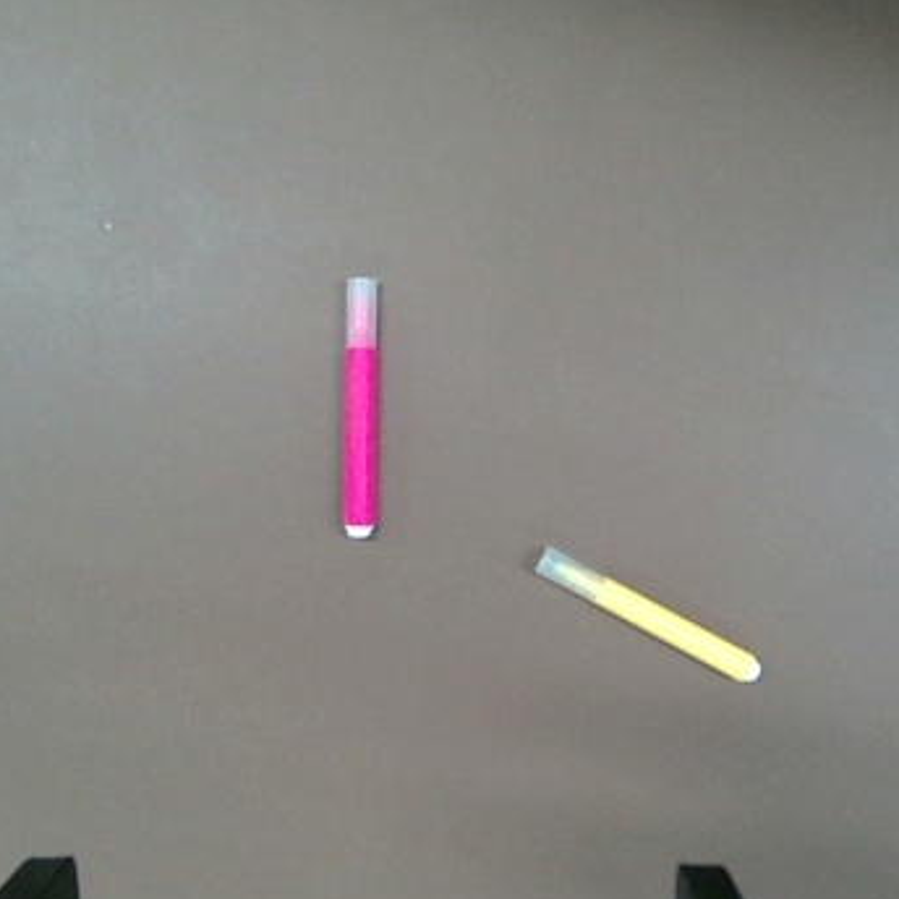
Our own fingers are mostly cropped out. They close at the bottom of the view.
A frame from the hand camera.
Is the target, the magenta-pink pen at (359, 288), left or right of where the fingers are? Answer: Left
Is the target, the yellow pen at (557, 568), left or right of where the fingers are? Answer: Right
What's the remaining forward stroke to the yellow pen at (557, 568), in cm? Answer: 37.7 centimetres
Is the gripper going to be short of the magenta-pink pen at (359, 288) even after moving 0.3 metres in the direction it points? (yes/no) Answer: Yes
